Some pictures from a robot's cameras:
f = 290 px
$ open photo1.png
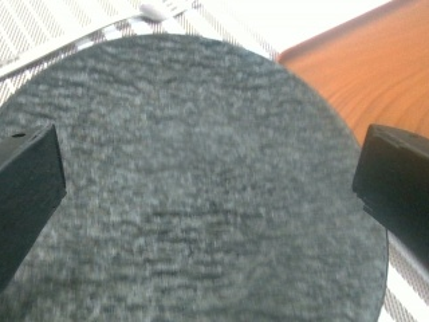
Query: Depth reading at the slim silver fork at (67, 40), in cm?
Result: Roughly 19.6 cm
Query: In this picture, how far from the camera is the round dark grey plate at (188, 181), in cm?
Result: Roughly 15.8 cm
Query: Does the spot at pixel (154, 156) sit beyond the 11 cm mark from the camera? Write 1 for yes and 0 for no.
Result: 1
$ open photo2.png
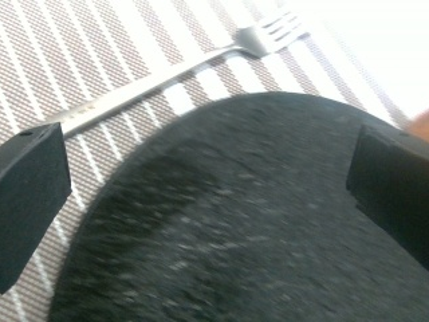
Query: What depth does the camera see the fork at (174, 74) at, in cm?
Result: Roughly 16.3 cm
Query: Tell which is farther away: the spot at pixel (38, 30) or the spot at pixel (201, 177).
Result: The spot at pixel (38, 30)
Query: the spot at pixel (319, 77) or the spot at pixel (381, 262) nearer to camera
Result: The spot at pixel (381, 262)
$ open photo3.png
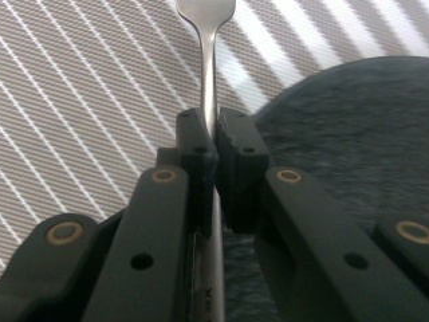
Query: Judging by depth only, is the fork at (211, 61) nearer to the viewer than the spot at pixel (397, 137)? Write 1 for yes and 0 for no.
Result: 1
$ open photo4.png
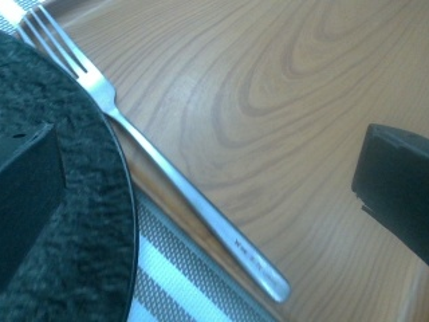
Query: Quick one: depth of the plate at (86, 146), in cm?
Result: Roughly 12.7 cm
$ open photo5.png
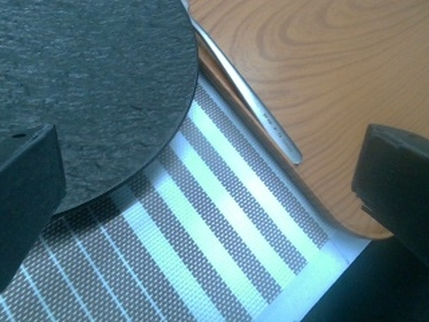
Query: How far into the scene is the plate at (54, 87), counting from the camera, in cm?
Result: Roughly 15.2 cm
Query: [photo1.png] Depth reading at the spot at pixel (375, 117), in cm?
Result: Roughly 22.1 cm
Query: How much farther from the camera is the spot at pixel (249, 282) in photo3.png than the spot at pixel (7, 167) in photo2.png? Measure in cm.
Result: 7.1 cm
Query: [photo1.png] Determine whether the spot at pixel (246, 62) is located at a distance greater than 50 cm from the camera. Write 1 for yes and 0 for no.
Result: 0
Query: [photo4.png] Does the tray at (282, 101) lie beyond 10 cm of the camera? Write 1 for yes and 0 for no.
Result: 1
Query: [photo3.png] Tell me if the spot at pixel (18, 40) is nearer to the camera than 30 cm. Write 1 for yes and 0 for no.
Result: 1
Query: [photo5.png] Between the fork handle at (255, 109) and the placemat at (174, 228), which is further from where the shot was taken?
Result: The fork handle
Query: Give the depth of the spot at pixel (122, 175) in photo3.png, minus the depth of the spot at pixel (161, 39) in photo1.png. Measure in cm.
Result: -4.8 cm
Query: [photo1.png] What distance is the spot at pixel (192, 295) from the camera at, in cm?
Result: Roughly 13.1 cm
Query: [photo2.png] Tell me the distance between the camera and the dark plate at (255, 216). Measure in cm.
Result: Roughly 13.6 cm
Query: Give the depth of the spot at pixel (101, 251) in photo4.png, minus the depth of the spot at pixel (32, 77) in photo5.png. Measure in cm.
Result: -3.6 cm
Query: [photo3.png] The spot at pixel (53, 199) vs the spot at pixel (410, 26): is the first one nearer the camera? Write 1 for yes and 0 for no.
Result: 1
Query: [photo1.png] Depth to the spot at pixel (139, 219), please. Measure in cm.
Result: Roughly 14.3 cm
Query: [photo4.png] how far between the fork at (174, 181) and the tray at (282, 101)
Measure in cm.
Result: Roughly 9.0 cm
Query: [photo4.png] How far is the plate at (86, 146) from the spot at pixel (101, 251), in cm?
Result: Roughly 4.7 cm
